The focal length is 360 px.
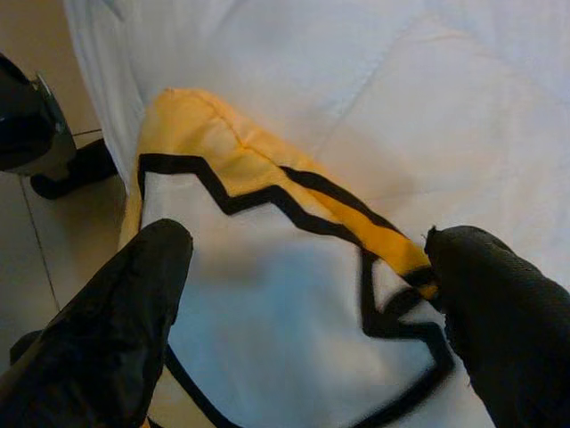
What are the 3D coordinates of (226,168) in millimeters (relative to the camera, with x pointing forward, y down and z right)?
(119, -15, -19)

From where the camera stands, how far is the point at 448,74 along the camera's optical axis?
11.6 centimetres

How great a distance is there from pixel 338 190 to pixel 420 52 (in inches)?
2.11

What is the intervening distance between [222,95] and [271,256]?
0.059m

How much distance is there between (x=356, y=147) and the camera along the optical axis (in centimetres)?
11.7

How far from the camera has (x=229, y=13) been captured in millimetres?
121

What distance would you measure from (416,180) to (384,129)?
20mm

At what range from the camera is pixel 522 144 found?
0.116 m

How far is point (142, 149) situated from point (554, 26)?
152 mm

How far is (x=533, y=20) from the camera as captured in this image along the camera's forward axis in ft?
0.400

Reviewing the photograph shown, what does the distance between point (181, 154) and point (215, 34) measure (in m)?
0.043

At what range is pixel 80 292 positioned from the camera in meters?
0.067

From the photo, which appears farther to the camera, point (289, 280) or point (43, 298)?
point (43, 298)

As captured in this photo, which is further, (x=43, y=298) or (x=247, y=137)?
(x=43, y=298)

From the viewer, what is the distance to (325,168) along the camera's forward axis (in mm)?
119

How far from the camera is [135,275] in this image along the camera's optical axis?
0.233 feet

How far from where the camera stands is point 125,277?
0.069 m

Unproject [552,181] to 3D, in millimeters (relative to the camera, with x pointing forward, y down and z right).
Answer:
(115, -10, 90)

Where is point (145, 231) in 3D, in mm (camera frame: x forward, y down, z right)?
(94, 5, -36)

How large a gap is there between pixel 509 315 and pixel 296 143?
0.259ft
